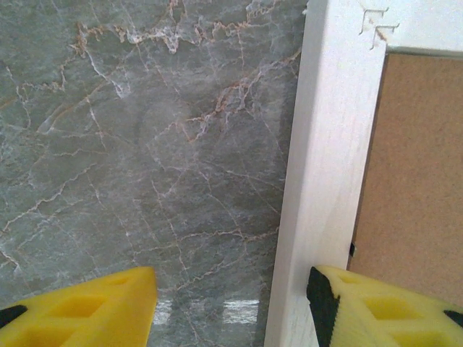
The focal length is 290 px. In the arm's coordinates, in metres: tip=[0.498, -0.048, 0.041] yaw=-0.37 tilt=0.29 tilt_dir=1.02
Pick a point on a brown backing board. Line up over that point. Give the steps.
Brown backing board: pixel (409, 233)
Spot straight below the gripper: (229, 248)
Error right in the picture ≈ 0.065 m
Error up in the picture ≈ 0.010 m
Picture right, in the arm's axes = (cos(yaw), sin(yaw)) = (cos(-0.37), sin(-0.37)) = (0.932, -0.362)
Picture up, in the arm's axes = (-sin(yaw), cos(yaw)) = (0.362, 0.932)
Move = error right * picture right + error up * picture up = 0.065 * (0.932, -0.362) + 0.010 * (0.362, 0.932) = (0.064, -0.014) m
Target = tip + move = (0.498, -0.048) + (0.064, -0.014) = (0.562, -0.062) m
Length of the move = sqrt(0.064^2 + (-0.014)^2) = 0.066 m
Lined up before moving (within 0.02 m)? 0.066 >= 0.02, so no
